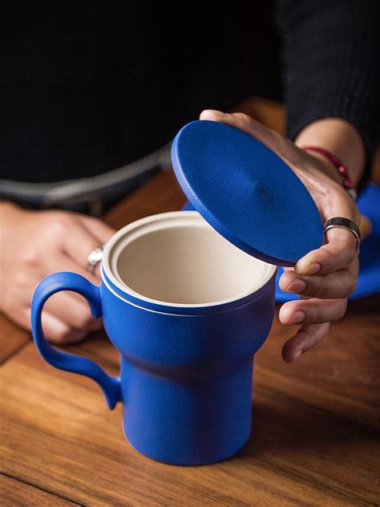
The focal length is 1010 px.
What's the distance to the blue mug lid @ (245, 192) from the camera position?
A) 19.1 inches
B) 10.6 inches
A) 19.1 inches
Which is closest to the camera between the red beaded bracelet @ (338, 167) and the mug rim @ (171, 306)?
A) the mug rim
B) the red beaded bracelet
A) the mug rim
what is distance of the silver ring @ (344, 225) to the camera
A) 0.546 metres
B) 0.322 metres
A) 0.546 metres
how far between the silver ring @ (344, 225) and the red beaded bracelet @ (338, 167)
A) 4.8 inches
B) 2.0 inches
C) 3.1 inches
A) 4.8 inches
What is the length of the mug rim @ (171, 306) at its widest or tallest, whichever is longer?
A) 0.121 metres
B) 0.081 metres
B) 0.081 metres
